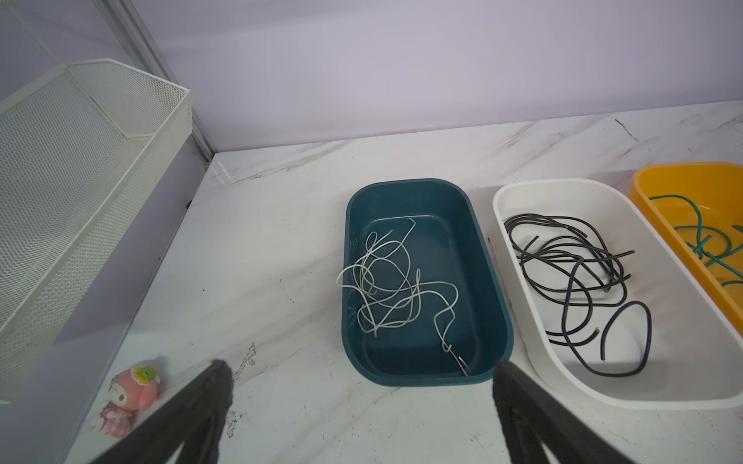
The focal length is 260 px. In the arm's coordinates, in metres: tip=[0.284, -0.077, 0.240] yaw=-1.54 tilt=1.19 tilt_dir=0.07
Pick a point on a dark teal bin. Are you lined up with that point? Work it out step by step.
Dark teal bin: at (401, 358)
Where the gripper would land if lowered vertically: (383, 438)
Gap right in the image: about 0.024 m
Gap up in the image: about 0.066 m
Image right, in the arm's axes = (cos(yaw), sin(yaw)) = (cos(-1.54), sin(-1.54)) = (0.031, -1.000)
Image up, in the arm's axes = (-sin(yaw), cos(yaw)) = (1.000, 0.031)
Move = gap right * image right + gap up * image up = 0.024 * (0.031, -1.000) + 0.066 * (1.000, 0.031) = (0.067, -0.022) m
New position = tip + move = (0.284, -0.077) + (0.067, -0.022) = (0.351, -0.099) m
Distance to move = sqrt(0.067^2 + (-0.022)^2) = 0.071 m
Lined up (within 0.02 m)? 0.071 >= 0.02, so no
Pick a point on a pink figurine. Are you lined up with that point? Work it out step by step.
Pink figurine: at (132, 389)
Where the gripper would land if lowered vertically: (383, 438)
Gap right in the image: about -0.261 m
Gap up in the image: about 0.039 m
Image right, in the arm's axes = (cos(yaw), sin(yaw)) = (cos(-1.54), sin(-1.54)) = (0.031, -1.000)
Image up, in the arm's axes = (-sin(yaw), cos(yaw)) = (1.000, 0.031)
Move = gap right * image right + gap up * image up = -0.261 * (0.031, -1.000) + 0.039 * (1.000, 0.031) = (0.031, 0.262) m
New position = tip + move = (0.284, -0.077) + (0.031, 0.262) = (0.315, 0.185) m
Distance to move = sqrt(0.031^2 + 0.262^2) = 0.264 m
Lined up (within 0.02 m)? 0.264 >= 0.02, so no
